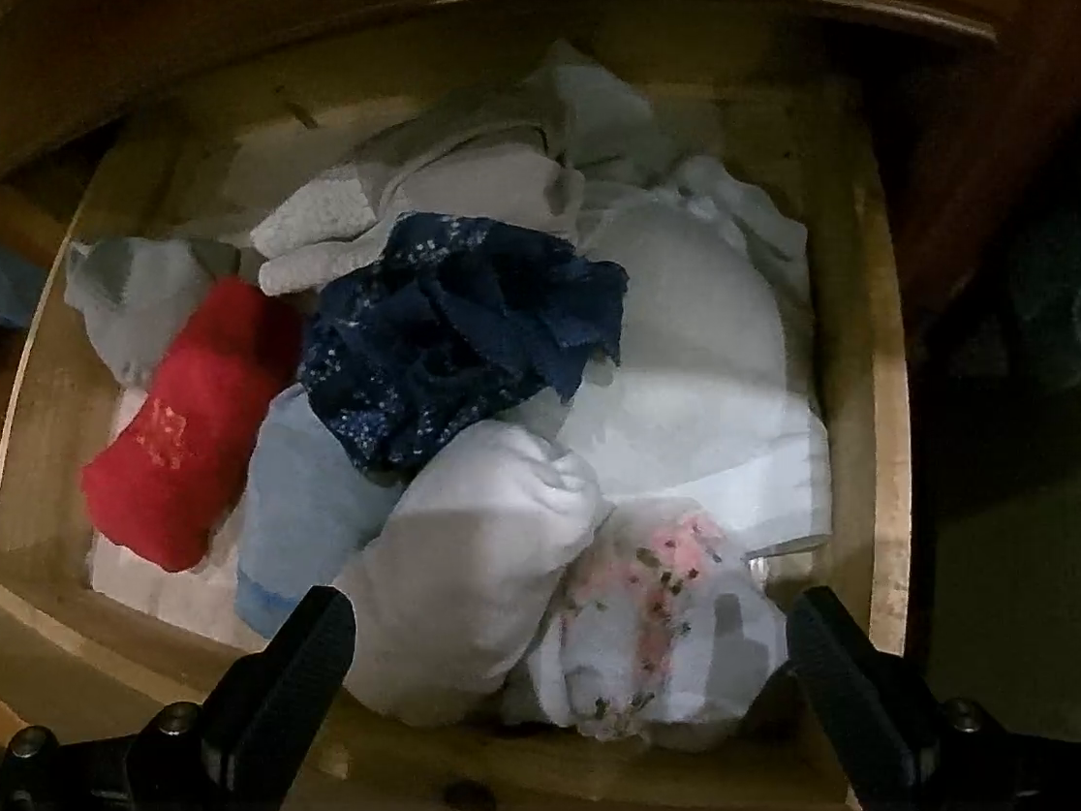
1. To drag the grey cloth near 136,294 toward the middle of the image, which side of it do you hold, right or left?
Right.
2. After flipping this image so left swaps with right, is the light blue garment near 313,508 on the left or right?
Right.
